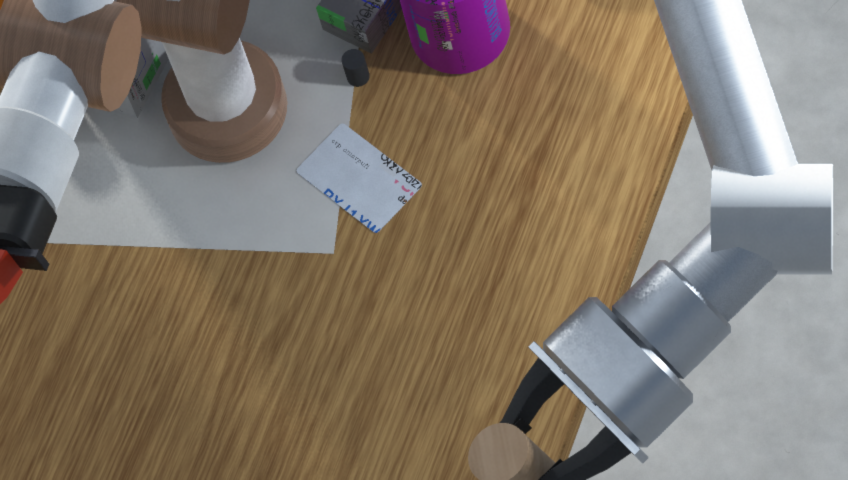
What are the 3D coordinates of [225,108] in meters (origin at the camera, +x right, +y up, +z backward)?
(-0.151, 0.100, -2.473)

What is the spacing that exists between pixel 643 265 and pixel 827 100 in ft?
0.894

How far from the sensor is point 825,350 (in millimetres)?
3342

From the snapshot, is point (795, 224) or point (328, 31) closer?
point (795, 224)

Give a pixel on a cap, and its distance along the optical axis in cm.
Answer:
(355, 67), 250.2 cm

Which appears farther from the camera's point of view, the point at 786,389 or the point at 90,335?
the point at 786,389

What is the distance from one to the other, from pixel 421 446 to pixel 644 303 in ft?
1.028

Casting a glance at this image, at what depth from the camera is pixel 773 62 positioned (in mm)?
3492

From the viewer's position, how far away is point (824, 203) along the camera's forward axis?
212.5 cm

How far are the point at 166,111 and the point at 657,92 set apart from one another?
37.9 centimetres

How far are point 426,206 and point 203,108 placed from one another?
0.186 m

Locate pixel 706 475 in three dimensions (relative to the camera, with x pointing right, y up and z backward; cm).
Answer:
(28.7, -24.0, -330.0)

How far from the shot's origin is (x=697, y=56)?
217.3 cm

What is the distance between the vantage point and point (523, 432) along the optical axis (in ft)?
7.160

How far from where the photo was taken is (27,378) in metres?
2.456

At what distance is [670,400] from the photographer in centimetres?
213.0

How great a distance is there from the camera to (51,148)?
2.091 m

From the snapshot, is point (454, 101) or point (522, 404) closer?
point (522, 404)
